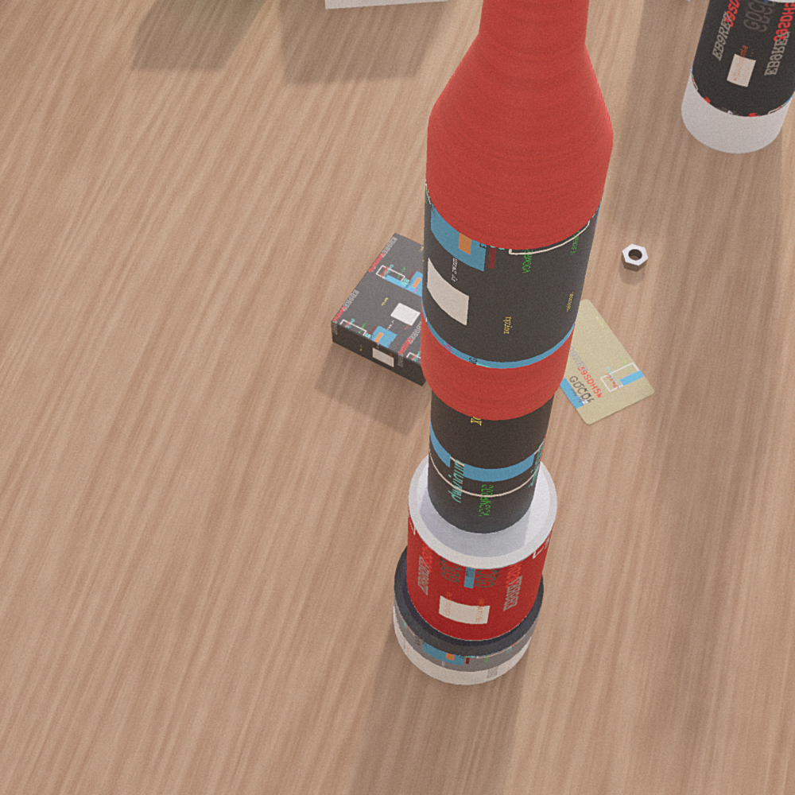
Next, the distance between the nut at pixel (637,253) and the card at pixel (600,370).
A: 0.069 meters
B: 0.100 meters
B: 0.100 meters
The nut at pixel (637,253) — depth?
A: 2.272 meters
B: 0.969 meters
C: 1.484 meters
B: 0.969 meters
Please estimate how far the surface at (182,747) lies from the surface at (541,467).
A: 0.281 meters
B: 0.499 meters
A: 0.281 meters
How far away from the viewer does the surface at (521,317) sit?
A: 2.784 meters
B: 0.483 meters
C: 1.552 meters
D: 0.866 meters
B: 0.483 meters
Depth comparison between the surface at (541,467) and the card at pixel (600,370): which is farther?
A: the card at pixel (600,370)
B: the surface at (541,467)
A: the card at pixel (600,370)
